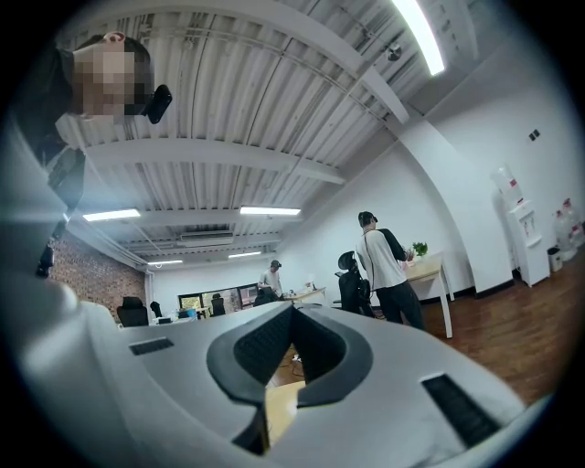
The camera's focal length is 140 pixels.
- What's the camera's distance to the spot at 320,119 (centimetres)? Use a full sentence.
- The spot at 320,119 is at a depth of 163.5 centimetres.
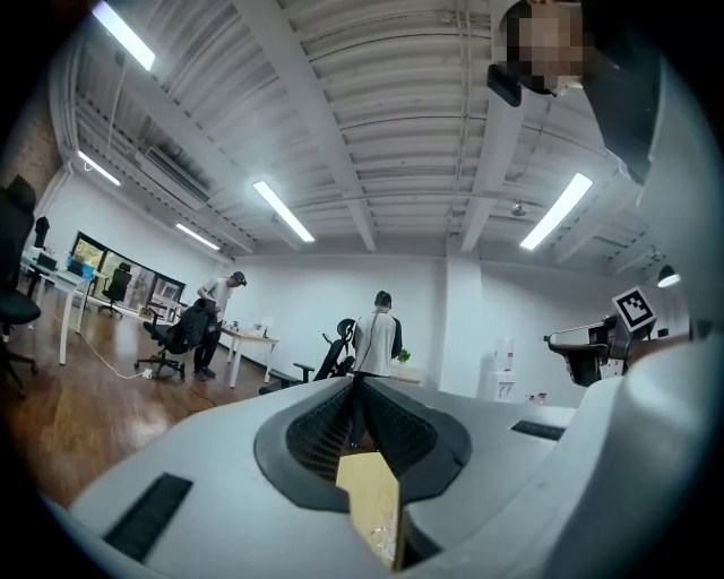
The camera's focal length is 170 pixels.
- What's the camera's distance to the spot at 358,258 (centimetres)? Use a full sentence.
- The spot at 358,258 is at a depth of 326.2 centimetres.
